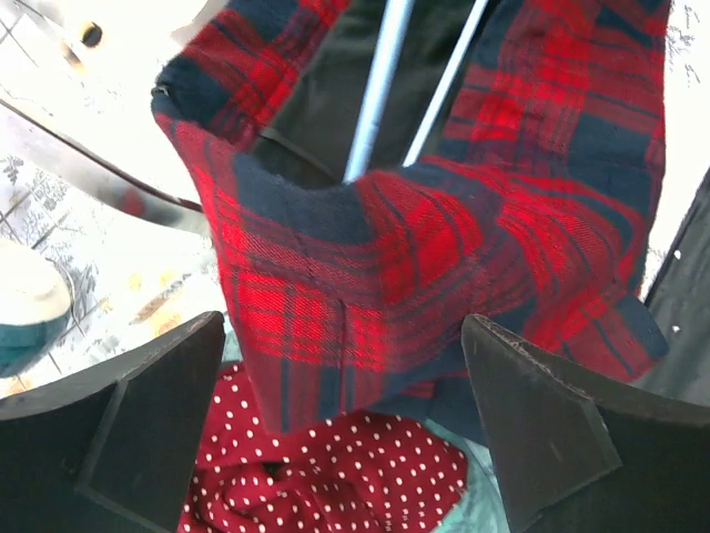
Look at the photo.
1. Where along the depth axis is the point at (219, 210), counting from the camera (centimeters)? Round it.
Approximately 13 centimeters
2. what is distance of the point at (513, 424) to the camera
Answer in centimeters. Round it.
Approximately 11 centimeters
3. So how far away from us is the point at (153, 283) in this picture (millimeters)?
Approximately 393 millimeters
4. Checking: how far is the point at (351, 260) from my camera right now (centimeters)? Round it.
Approximately 13 centimeters
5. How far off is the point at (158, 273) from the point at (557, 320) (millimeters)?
Approximately 331 millimeters
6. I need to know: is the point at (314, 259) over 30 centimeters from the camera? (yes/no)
No
